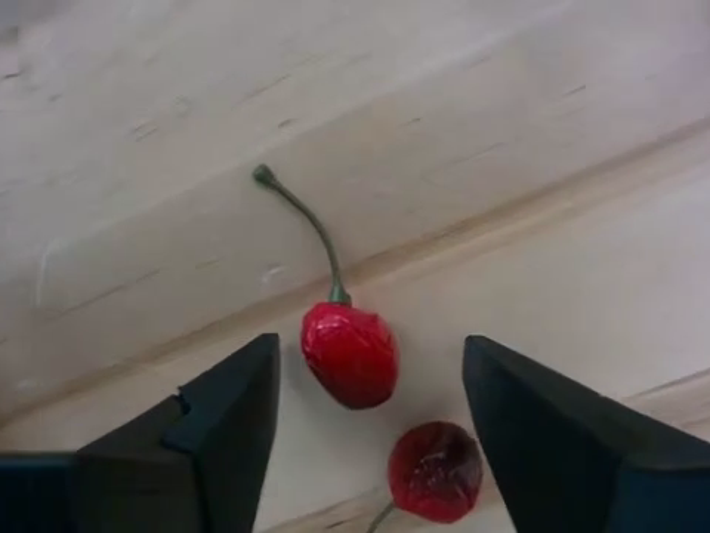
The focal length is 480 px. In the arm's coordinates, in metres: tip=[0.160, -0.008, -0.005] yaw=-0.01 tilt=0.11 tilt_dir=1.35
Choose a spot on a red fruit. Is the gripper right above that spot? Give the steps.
Red fruit: pixel (435, 464)
Spot straight below the gripper: (373, 354)
Gap right in the image: about 0.013 m
Gap up in the image: about -0.022 m
Image right, in the arm's axes = (cos(yaw), sin(yaw)) = (cos(-0.01), sin(-0.01)) = (1.000, -0.010)
Image up, in the arm's axes = (-sin(yaw), cos(yaw)) = (0.010, 1.000)
Move = gap right * image right + gap up * image up = 0.013 * (1.000, -0.010) + (-0.022) * (0.010, 1.000) = (0.013, -0.022) m
Goal = tip + move = (0.160, -0.008) + (0.013, -0.022) = (0.173, -0.030) m
Length of the move = sqrt(0.013^2 + (-0.022)^2) = 0.026 m
Lined up (within 0.02 m)? 0.026 >= 0.02, so no
